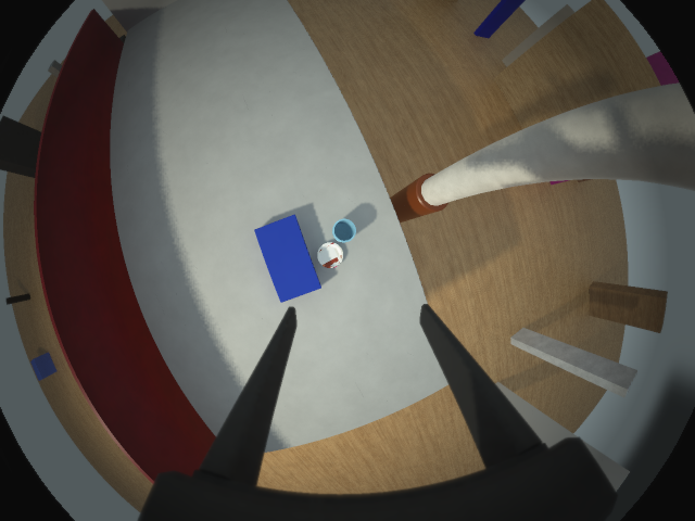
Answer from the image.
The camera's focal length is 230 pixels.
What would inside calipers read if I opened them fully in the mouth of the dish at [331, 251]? 2in
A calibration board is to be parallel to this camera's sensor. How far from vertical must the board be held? 82 deg
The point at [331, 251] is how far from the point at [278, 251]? 4in
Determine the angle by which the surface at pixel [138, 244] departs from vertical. 90 deg
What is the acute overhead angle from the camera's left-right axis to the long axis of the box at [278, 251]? 70 deg
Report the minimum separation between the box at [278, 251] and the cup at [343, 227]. 2in
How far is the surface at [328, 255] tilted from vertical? 88 deg
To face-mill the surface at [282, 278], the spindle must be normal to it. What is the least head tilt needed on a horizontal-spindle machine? 90 deg
